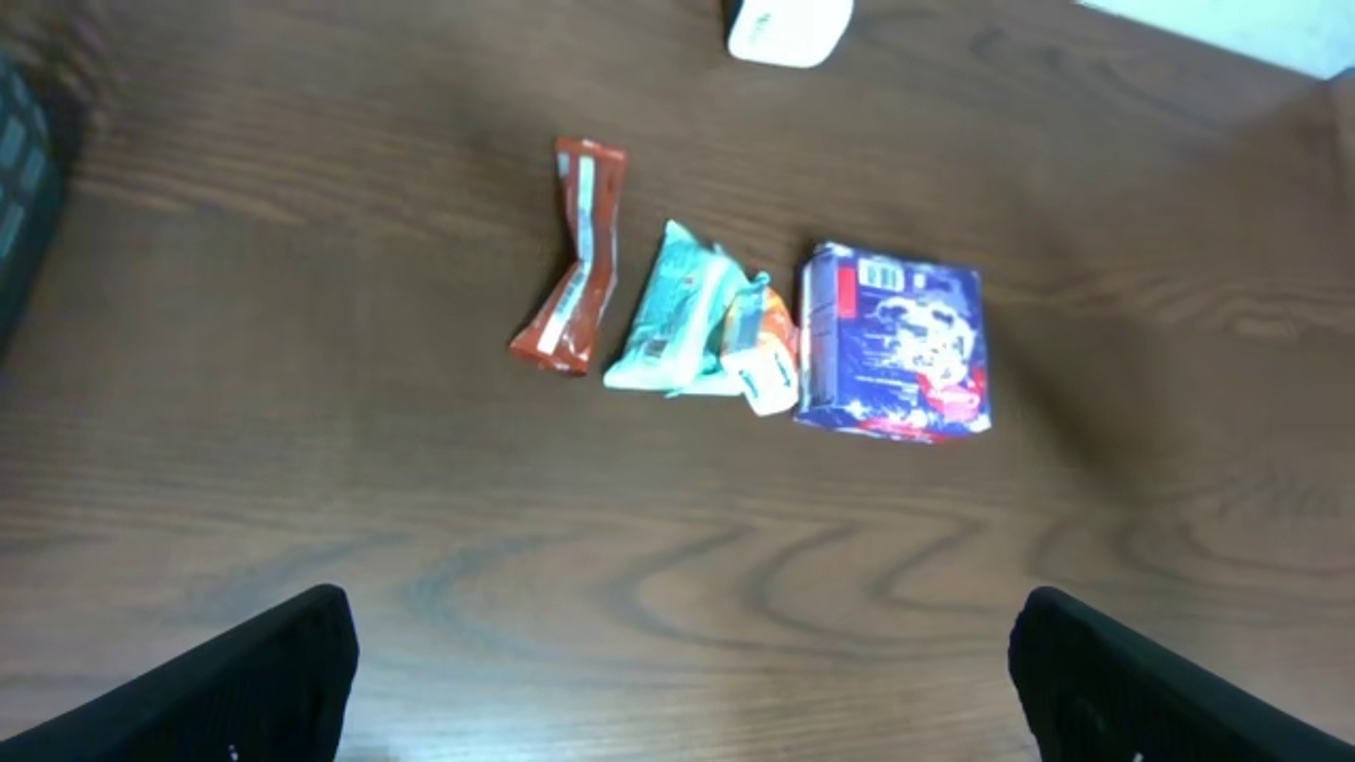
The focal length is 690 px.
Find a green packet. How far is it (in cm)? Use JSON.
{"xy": [670, 358], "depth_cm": 42.6}
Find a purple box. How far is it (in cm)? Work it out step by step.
Pixel: (892, 310)
Opposite edges: (892, 436), (898, 258)
Apparent size = √((898 − 892)² + (436 − 258)²) = 178 px
True size ≈ 12.3 cm
Depth = focal length × true size ÷ apparent size = 690 × 12.3 ÷ 178 = 47.7 cm
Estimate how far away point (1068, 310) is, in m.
0.602
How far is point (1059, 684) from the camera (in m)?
0.084
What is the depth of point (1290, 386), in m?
0.682
